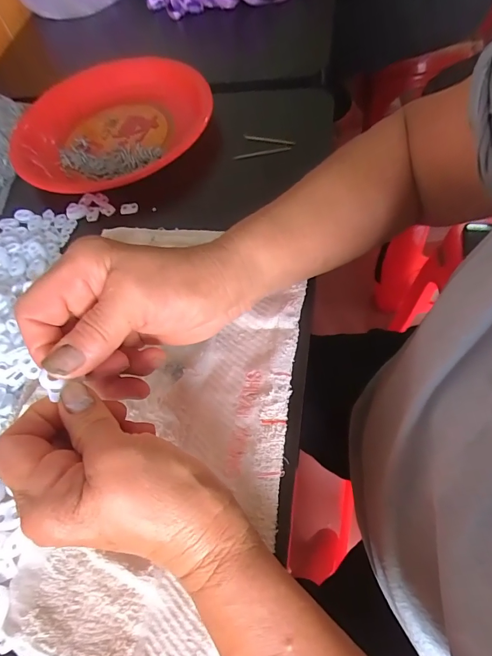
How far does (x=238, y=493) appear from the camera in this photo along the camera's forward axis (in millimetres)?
240

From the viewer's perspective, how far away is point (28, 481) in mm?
168

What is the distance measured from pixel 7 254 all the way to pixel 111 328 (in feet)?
0.843

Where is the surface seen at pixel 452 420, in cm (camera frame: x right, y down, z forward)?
(11.9, 5.4, 20.7)

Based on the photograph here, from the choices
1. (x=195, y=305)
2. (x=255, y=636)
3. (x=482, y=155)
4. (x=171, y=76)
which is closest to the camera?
(x=255, y=636)

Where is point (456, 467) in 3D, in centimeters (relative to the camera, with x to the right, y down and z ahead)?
(11.6, 7.8, 19.4)

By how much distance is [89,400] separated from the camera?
0.207m

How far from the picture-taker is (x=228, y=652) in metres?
0.158

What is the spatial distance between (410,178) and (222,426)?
24.1 centimetres

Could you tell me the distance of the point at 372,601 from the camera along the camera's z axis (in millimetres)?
380

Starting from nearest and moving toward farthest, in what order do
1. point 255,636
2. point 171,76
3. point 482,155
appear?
1. point 255,636
2. point 482,155
3. point 171,76

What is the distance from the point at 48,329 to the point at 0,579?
171 millimetres

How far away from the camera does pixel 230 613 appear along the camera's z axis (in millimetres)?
160

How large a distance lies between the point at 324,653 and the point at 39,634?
0.171 meters

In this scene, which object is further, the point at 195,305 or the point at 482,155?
the point at 482,155

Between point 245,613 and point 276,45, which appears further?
point 276,45

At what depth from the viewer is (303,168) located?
1.901ft

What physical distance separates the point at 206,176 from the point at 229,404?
1.036 feet

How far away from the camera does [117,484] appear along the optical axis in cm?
16.1

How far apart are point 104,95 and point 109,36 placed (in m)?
0.220

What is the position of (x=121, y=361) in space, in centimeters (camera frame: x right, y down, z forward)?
(-7.2, 2.3, 22.9)

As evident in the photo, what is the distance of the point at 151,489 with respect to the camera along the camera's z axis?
0.166m

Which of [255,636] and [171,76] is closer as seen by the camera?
[255,636]
